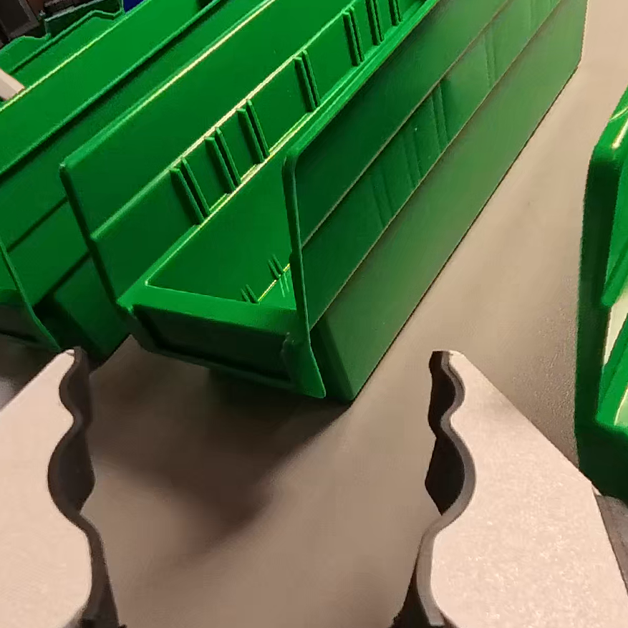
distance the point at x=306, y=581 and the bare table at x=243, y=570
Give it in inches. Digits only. 0.9
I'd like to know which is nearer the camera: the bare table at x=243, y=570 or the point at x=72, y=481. point at x=72, y=481
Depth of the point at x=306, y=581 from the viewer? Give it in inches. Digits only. 6.6
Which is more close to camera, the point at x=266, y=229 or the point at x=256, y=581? point at x=256, y=581
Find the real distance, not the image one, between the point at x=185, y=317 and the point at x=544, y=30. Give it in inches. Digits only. 8.5
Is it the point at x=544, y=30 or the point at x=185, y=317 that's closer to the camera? point at x=185, y=317
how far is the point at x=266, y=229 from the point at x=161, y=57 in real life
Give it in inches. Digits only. 3.8
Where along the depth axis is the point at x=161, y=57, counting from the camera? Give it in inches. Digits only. 11.6
